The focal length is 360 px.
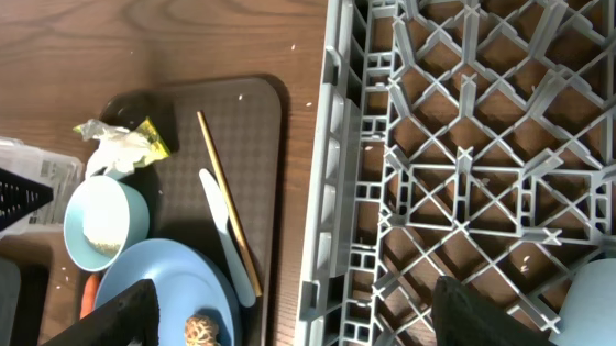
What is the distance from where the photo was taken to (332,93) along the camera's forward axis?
297 mm

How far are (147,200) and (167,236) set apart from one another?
6.0cm

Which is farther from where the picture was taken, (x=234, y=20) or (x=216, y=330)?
(x=234, y=20)

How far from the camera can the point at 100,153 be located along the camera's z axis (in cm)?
47.2

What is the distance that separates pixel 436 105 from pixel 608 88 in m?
0.131

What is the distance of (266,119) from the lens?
1.376 feet

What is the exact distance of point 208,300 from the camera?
1.358 ft

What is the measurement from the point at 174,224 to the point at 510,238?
1.218 feet

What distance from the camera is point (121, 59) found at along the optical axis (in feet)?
1.765

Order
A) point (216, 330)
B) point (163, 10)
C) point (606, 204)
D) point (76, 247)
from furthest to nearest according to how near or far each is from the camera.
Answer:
point (163, 10) → point (76, 247) → point (216, 330) → point (606, 204)

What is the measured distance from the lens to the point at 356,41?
36.9cm

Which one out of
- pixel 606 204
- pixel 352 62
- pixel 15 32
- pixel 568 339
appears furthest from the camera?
pixel 15 32

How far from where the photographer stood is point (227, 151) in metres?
0.435

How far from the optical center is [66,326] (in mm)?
501

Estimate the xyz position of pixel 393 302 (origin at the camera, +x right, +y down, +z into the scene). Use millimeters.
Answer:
(81, 124, 341)

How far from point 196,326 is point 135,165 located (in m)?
0.223

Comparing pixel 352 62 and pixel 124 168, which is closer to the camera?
pixel 352 62

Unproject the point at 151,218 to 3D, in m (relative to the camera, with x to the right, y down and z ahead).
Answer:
(-0.207, 0.060, 0.465)

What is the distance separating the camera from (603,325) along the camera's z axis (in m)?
0.207

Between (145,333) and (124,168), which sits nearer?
(145,333)

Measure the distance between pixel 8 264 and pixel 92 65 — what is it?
13.53 inches

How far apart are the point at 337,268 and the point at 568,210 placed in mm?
194

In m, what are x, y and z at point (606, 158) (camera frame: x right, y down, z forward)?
(0.235, -0.011, 0.285)
